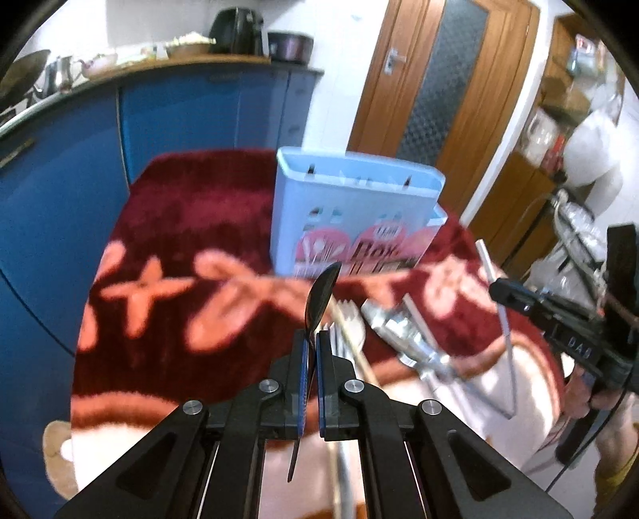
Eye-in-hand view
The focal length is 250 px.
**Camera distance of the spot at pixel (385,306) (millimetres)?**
Maybe 239 millimetres.

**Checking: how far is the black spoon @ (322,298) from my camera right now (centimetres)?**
12.0 centimetres.

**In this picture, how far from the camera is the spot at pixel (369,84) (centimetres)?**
Close to 108.3 centimetres.

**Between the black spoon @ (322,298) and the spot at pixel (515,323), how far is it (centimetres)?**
That's roughly 32.4 centimetres.

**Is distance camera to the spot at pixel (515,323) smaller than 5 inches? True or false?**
false

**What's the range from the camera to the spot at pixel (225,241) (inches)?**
Roughly 10.5 inches from the viewpoint.

